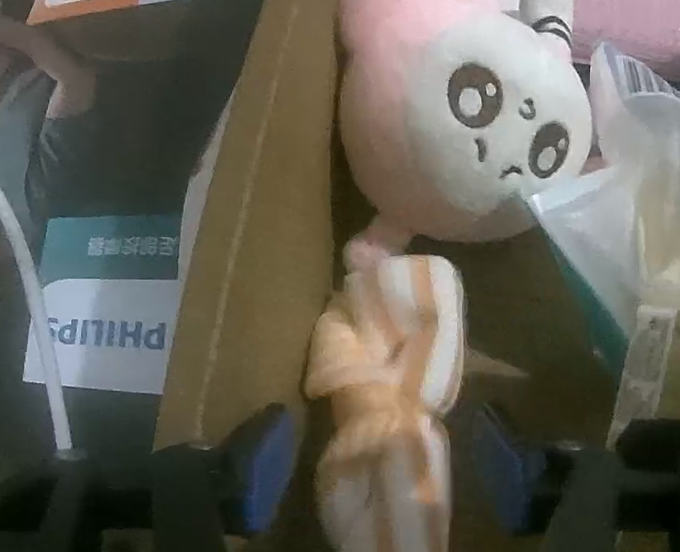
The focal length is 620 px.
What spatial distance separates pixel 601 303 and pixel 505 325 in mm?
50

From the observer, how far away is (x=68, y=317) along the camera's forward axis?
0.323 metres

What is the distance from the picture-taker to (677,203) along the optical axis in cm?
20.1

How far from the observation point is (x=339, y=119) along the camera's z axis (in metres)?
0.219

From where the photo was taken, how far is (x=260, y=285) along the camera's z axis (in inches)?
6.36

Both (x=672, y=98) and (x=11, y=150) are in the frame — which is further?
(x=11, y=150)

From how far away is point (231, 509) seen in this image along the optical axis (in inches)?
3.99

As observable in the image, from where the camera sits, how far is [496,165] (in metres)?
0.192

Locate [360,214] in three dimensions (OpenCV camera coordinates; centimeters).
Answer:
(0.8, -2.4, 24.3)

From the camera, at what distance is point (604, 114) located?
0.207 meters

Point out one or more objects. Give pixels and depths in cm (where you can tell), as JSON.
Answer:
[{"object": "white cable", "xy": [18, 239]}, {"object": "pink-and-white plush toy", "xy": [460, 107], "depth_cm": 18.9}, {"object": "orange-and-white striped cloth", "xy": [390, 371]}, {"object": "clear plastic bag", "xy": [651, 173]}, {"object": "open cardboard box", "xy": [254, 140], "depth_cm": 15.1}]

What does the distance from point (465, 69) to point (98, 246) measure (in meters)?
0.235

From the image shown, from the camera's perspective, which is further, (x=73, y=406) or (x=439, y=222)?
(x=73, y=406)

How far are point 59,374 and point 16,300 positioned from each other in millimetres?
57

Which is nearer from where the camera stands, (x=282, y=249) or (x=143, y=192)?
(x=282, y=249)

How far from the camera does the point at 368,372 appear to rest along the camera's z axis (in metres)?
0.193

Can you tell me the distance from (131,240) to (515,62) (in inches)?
9.08

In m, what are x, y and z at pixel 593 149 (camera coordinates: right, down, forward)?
(0.090, -0.045, 0.204)
